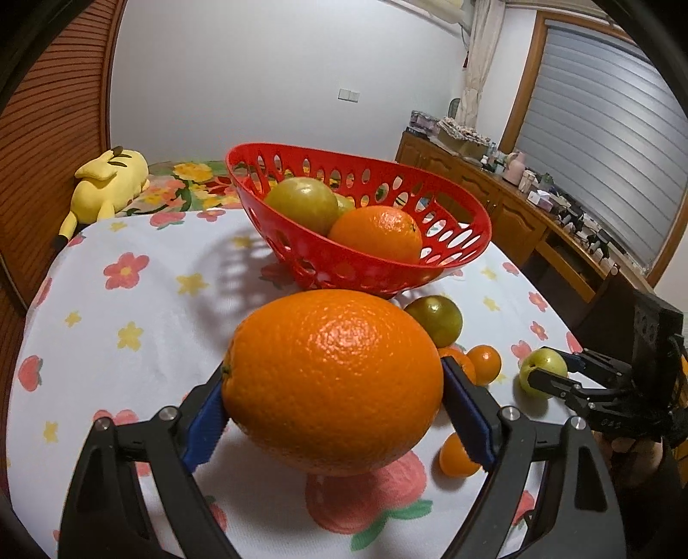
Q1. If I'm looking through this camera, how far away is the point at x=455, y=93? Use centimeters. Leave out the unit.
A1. 180.3

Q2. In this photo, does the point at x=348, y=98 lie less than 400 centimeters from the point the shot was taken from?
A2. Yes

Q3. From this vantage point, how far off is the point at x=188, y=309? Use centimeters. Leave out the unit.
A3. 18.7

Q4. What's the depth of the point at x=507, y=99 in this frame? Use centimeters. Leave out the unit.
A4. 135.0

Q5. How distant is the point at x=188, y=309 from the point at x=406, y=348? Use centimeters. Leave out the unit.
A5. 17.8

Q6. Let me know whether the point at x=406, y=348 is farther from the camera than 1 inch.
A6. Yes

